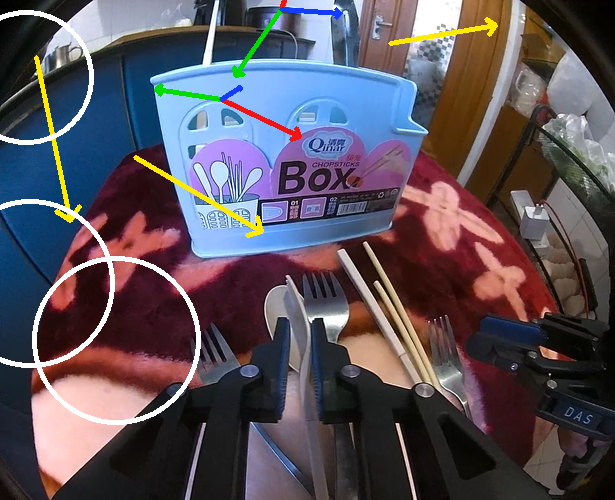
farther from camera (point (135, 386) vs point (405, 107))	point (405, 107)
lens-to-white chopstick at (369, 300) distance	15.4 cm
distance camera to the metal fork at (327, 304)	14.1 cm
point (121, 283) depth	15.0 cm
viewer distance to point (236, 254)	18.3 cm
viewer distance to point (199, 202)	14.3 cm
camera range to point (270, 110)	10.8 cm
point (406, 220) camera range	22.7 cm
